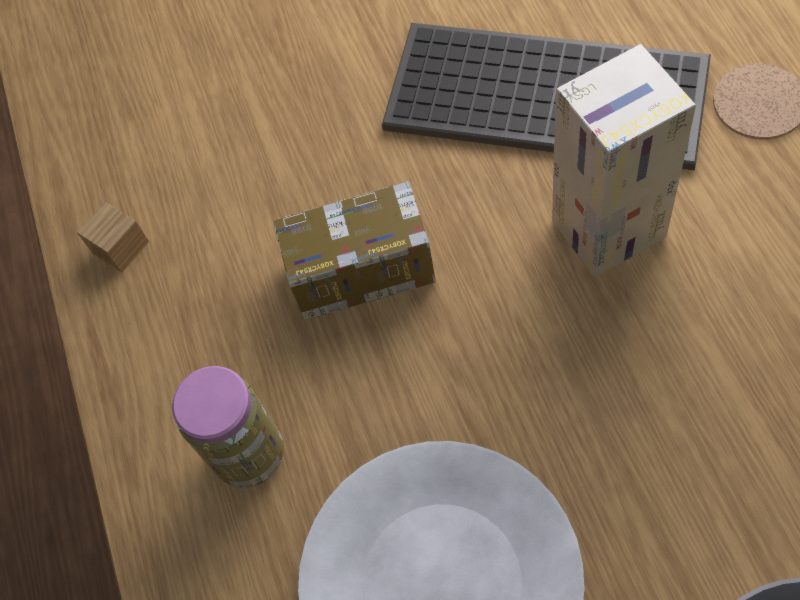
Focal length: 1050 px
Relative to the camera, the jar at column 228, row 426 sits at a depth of 30.7 inches.
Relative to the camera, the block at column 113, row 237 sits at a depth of 38.2 inches.
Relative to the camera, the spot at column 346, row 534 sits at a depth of 33.3 inches.
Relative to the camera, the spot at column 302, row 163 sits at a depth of 40.6 inches.
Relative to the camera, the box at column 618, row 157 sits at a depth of 30.7 inches.
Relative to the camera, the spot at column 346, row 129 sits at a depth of 41.1 inches.
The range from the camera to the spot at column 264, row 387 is 36.5 inches.
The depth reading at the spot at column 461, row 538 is 33.2 inches.
